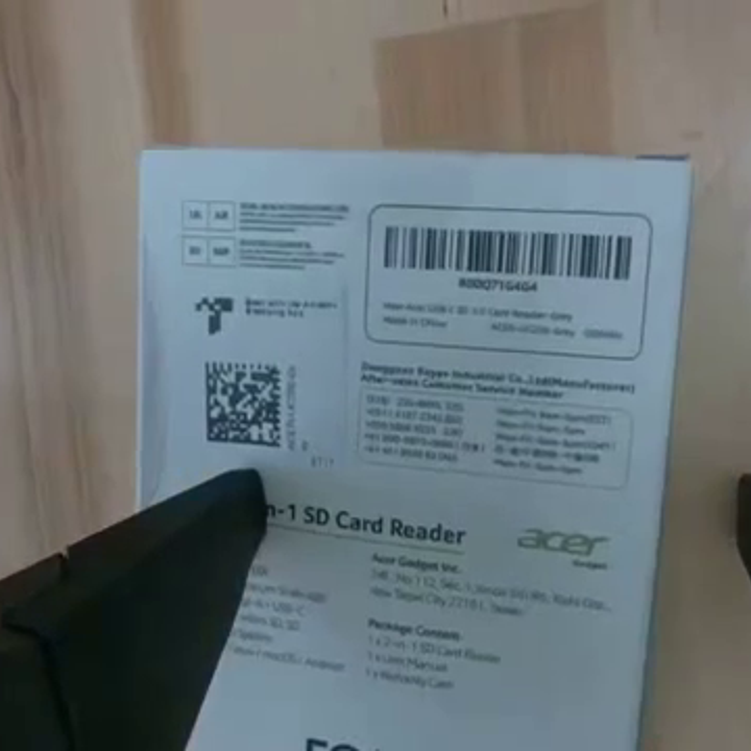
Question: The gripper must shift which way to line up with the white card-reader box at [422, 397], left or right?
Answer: left

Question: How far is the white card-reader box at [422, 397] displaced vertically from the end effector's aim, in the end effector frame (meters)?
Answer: 0.018 up

